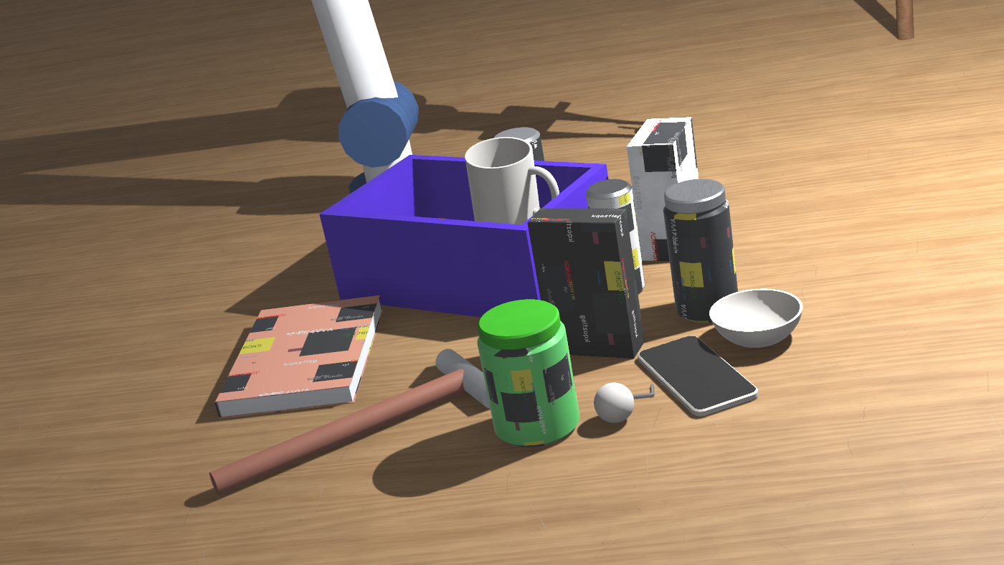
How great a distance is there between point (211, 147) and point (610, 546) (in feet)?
4.852

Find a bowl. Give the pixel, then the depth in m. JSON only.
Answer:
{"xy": [756, 316], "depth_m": 1.453}

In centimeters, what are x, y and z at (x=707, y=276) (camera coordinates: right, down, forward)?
(22.3, -0.7, 144.7)

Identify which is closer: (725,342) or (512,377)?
(512,377)

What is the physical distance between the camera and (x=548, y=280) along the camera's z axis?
143.0 cm

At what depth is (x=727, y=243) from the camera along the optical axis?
56.89 inches

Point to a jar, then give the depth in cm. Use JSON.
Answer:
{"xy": [528, 373], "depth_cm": 126.4}

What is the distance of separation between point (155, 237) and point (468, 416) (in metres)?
0.837

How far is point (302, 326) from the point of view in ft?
5.237

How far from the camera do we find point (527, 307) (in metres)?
1.303

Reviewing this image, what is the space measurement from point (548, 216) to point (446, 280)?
8.81 inches

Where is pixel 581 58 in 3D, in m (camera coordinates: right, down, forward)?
(0.151, -0.424, 2.517)

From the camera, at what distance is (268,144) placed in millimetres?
2358

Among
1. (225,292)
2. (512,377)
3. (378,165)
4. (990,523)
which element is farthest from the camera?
(378,165)

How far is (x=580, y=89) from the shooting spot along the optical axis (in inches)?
92.08

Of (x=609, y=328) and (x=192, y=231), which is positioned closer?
(x=609, y=328)

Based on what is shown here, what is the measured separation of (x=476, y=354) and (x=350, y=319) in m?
0.180

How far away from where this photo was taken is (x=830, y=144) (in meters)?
1.903

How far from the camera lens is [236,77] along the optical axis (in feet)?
9.276
